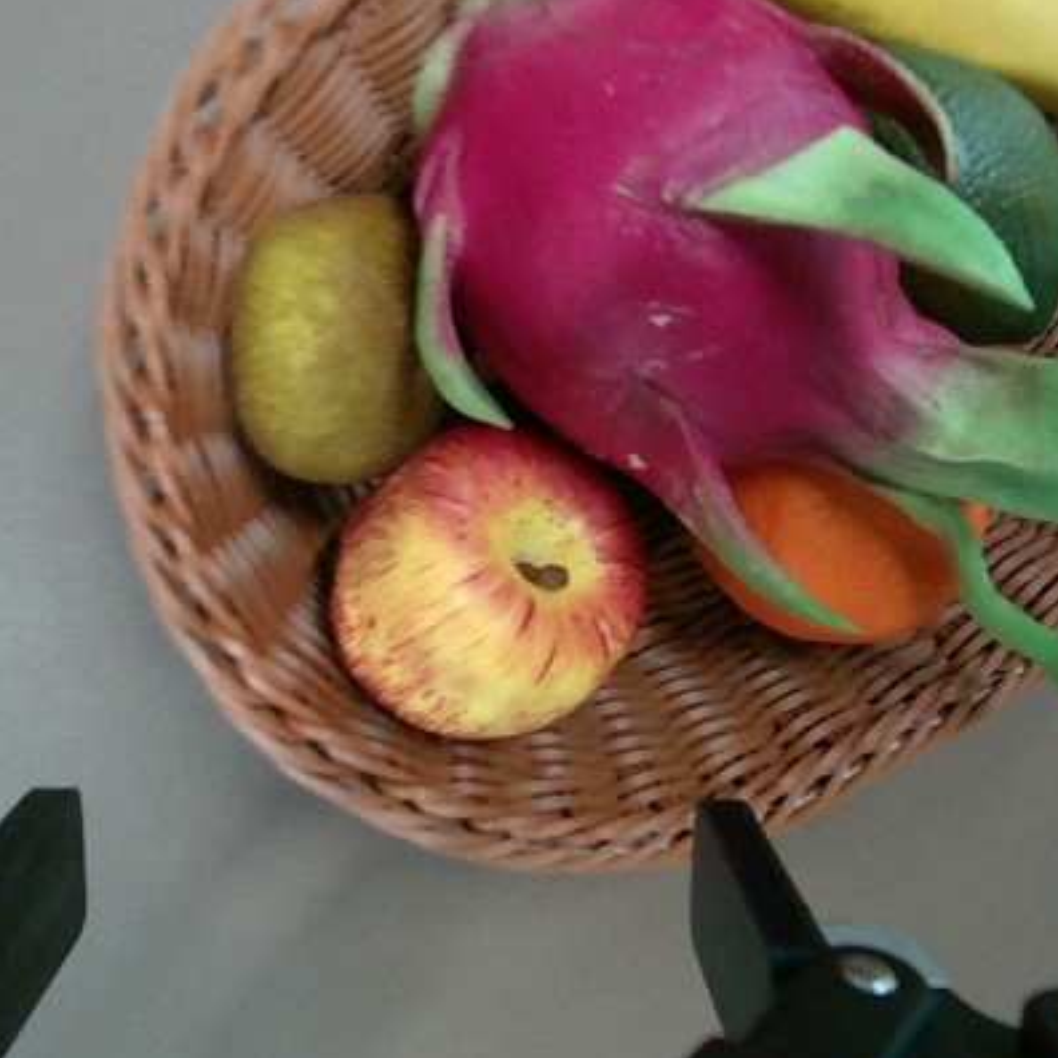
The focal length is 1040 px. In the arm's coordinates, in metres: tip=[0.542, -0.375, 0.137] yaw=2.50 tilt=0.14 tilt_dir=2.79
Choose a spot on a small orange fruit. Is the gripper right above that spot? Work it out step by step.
Small orange fruit: at (840, 541)
Where the gripper would land: (362, 706)
Gap right in the image ≈ 0.111 m
Gap up in the image ≈ 0.040 m
Image right, in the arm's axes = (cos(yaw), sin(yaw)) = (cos(2.50), sin(2.50)) = (-0.801, 0.598)
Image up, in the arm's axes = (-sin(yaw), cos(yaw)) = (-0.598, -0.801)
Move = gap right · image right + gap up · image up = 0.111 · (-0.801, 0.598) + 0.040 · (-0.598, -0.801) = (-0.113, 0.034) m
New position = tip + move = (0.542, -0.375) + (-0.113, 0.034) = (0.429, -0.341) m
Length of the move = √((-0.113)² + 0.034²) = 0.118 m
Lined up (within 0.02 m)? 0.118 ≥ 0.02, so no
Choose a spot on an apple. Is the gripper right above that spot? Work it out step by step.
Apple: at (490, 573)
Where the gripper would land: (362, 706)
Gap right in the image ≈ 0.027 m
Gap up in the image ≈ 0.036 m
Image right, in the arm's axes = (cos(yaw), sin(yaw)) = (cos(2.50), sin(2.50)) = (-0.801, 0.598)
Image up, in the arm's axes = (-sin(yaw), cos(yaw)) = (-0.598, -0.801)
Move = gap right · image right + gap up · image up = 0.027 · (-0.801, 0.598) + 0.036 · (-0.598, -0.801) = (-0.043, -0.013) m
New position = tip + move = (0.542, -0.375) + (-0.043, -0.013) = (0.499, -0.388) m
Length of the move = √((-0.043)² + (-0.013)²) = 0.045 m
Lined up (within 0.02 m)? 0.045 ≥ 0.02, so no
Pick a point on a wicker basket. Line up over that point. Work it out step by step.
Wicker basket: at (289, 108)
Where the gripper would land: (362, 706)
Gap right in the image ≈ -0.014 m
Gap up in the image ≈ 0.142 m
Image right, in the arm's axes = (cos(yaw), sin(yaw)) = (cos(2.50), sin(2.50)) = (-0.801, 0.598)
Image up, in the arm's axes = (-sin(yaw), cos(yaw)) = (-0.598, -0.801)
Move = gap right · image right + gap up · image up = -0.014 · (-0.801, 0.598) + 0.142 · (-0.598, -0.801) = (-0.074, -0.122) m
New position = tip + move = (0.542, -0.375) + (-0.074, -0.122) = (0.468, -0.497) m
Length of the move = √((-0.074)² + (-0.122)²) = 0.143 m
Lined up already (within 0.02 m)? 0.143 ≥ 0.02, so no
